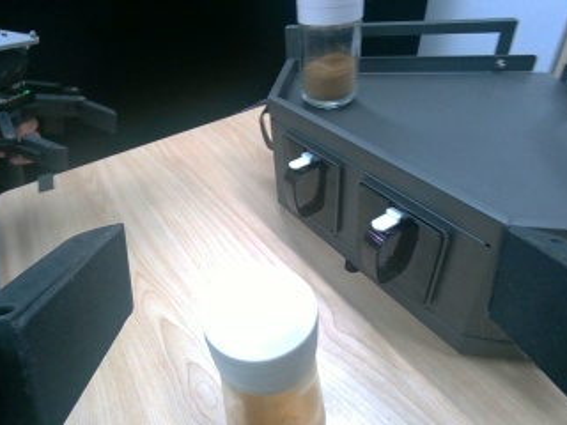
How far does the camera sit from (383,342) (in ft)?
1.11

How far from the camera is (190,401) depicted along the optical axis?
30.7 cm

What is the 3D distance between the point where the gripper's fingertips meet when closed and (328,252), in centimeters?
33.0

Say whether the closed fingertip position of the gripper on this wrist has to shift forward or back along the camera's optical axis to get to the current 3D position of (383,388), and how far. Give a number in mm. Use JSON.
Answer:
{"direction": "forward", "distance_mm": 190}

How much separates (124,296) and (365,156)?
263mm

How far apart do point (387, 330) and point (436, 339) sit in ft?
0.14

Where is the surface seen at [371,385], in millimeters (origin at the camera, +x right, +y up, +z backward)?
(69, -137, -306)

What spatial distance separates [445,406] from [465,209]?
148 millimetres

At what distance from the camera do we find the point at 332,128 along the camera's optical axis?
345mm

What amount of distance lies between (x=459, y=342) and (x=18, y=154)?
49.3 cm

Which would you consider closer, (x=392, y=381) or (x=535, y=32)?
(x=392, y=381)

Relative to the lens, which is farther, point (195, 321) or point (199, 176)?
point (199, 176)

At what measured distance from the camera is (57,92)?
49.5cm

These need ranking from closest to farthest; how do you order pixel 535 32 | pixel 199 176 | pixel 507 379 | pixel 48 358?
pixel 48 358 → pixel 507 379 → pixel 199 176 → pixel 535 32

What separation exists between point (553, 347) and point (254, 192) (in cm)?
48.3

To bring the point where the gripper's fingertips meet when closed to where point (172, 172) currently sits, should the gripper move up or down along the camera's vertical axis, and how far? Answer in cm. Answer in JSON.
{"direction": "up", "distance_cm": 7.0}

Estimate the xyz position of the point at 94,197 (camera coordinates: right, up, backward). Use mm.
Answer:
(-271, 22, -547)

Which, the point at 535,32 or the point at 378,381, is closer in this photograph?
the point at 378,381

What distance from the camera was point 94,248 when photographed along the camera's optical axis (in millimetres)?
80

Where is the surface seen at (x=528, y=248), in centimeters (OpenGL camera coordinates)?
(5.2, -0.8, -8.2)

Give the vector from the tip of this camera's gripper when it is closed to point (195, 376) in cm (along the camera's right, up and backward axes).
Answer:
(-8.0, -13.2, -21.2)

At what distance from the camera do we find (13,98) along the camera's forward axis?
435 mm

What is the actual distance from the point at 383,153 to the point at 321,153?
7.2 centimetres

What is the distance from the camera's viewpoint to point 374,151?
0.32 m

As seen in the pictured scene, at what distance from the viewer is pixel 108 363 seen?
0.34 meters

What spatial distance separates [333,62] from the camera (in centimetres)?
40.4

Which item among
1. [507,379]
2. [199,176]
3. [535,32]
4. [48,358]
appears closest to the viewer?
[48,358]
